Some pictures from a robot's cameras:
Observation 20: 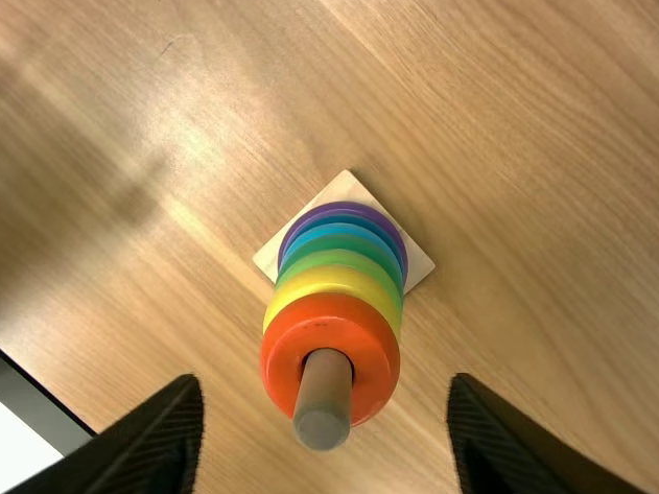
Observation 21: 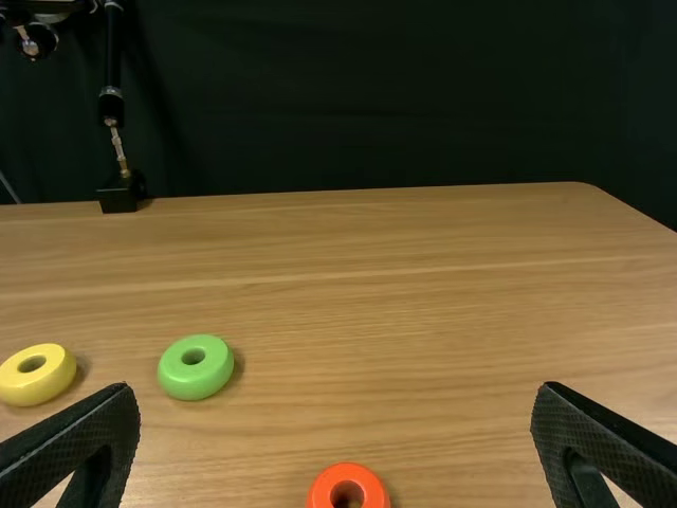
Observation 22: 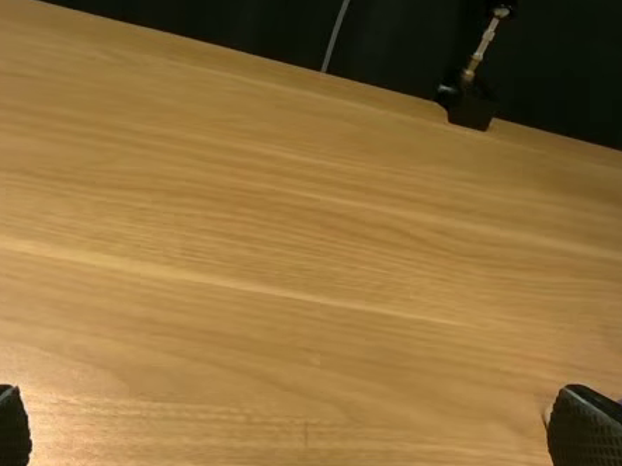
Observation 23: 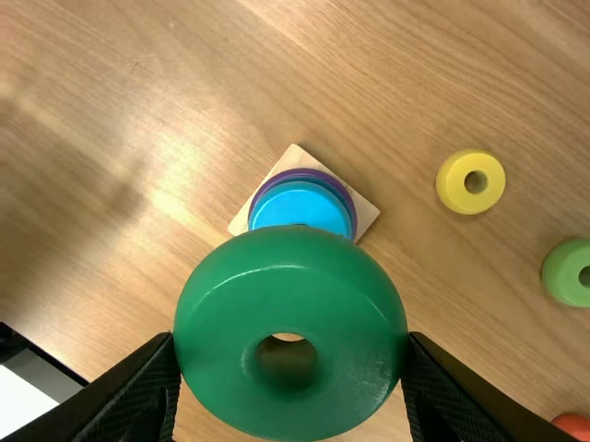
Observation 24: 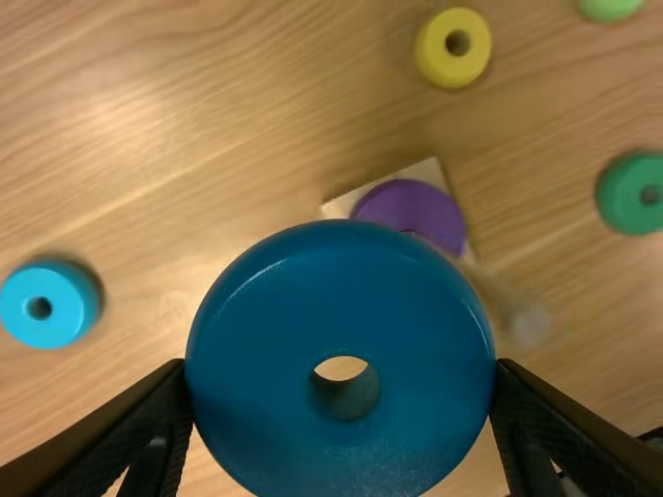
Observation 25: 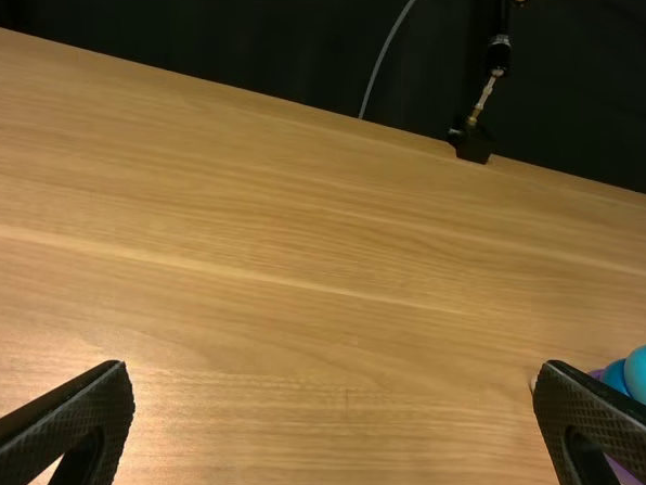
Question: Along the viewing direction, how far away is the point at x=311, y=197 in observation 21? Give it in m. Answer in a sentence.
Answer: The point at x=311, y=197 in observation 21 has a depth from the camera of 0.594 m.

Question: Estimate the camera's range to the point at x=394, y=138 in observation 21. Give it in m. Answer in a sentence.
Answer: Measured from the camera, the point at x=394, y=138 in observation 21 is 0.677 m away.

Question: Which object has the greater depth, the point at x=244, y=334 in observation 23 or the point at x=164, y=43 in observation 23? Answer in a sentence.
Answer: Out of the point at x=244, y=334 in observation 23 and the point at x=164, y=43 in observation 23, the one further from the camera is the point at x=164, y=43 in observation 23.

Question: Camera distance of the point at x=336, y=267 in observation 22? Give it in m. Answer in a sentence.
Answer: By my estimate, the point at x=336, y=267 in observation 22 is 0.354 m from the camera.

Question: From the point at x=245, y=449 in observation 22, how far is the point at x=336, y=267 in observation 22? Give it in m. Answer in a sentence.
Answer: The real-world distance between the point at x=245, y=449 in observation 22 and the point at x=336, y=267 in observation 22 is approximately 0.144 m.

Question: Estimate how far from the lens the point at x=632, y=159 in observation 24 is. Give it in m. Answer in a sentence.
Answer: The distance between the lens and the point at x=632, y=159 in observation 24 is 0.280 m.

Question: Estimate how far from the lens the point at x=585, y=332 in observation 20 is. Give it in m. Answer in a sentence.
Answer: The z-distance from the camera to the point at x=585, y=332 in observation 20 is 0.278 m.

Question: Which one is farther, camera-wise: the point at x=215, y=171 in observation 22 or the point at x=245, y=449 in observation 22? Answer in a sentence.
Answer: Ranking the point at x=215, y=171 in observation 22 and the point at x=245, y=449 in observation 22 by depth, the farther comes out as the point at x=215, y=171 in observation 22.

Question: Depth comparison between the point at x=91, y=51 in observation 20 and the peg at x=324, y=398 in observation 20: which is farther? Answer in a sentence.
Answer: Seen from the camera, of the point at x=91, y=51 in observation 20 and the peg at x=324, y=398 in observation 20 the further one is the point at x=91, y=51 in observation 20.

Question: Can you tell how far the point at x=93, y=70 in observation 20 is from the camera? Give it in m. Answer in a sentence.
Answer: The estimated depth of the point at x=93, y=70 in observation 20 from the camera is 0.261 m.

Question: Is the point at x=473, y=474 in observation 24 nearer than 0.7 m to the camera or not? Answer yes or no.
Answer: yes

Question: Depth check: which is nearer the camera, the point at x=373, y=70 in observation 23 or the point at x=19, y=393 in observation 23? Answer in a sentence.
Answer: Of the point at x=373, y=70 in observation 23 and the point at x=19, y=393 in observation 23, the camera is closer to the point at x=373, y=70 in observation 23.

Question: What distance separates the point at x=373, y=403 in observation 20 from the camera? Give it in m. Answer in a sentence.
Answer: The point at x=373, y=403 in observation 20 sits 0.136 m from the camera.

